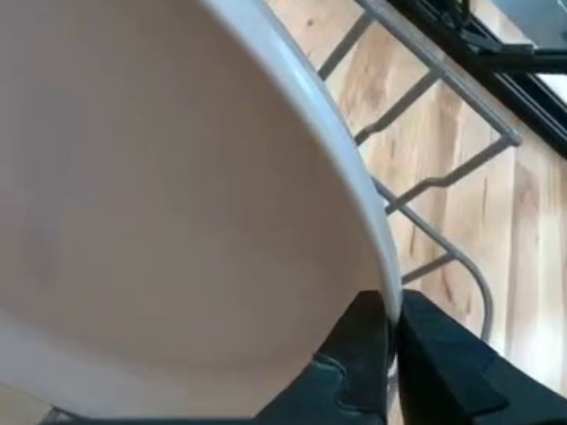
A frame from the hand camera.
Prompt: Give me the in-plane correction for aiming the gripper at the plate at (112, 228). In m, please. Round it. Use signs: + is right and down.
Response: [-0.07, -0.01]

Prompt: How far does the hand need to go straight ahead to be even with the plate at (112, 228)? In m, please. Round it.
Response: 0.03

